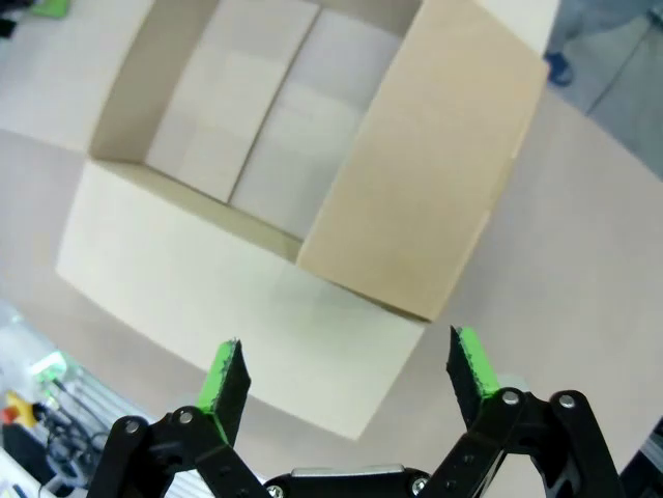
Please report how much more distance separates the camera from the spot at [224, 97] than from the spot at [220, 245]. Report lengths in inches. Number only. -> 3.3
please estimate depth for the spot at [592, 142]
Report lengths in inches. Number only. -> 13.8
Find the distance between the spot at [620, 371] and the camera. Report lengths in inches. Number only. -> 15.0
Could you check which is nearer to the camera, the spot at [432, 287] or the spot at [395, 92]? -> spot at [395, 92]
Quick check: how far is the spot at [395, 92] from the spot at [623, 52]? Report lengths in inches. Number only. -> 61.8
Let me know the depth of the spot at [623, 52]. Report lengths in inches. Number only. -> 40.9
Please estimate how far the spot at [220, 245] lies from the spot at [620, 371]. Report lengths in inches. Number only. -> 19.8
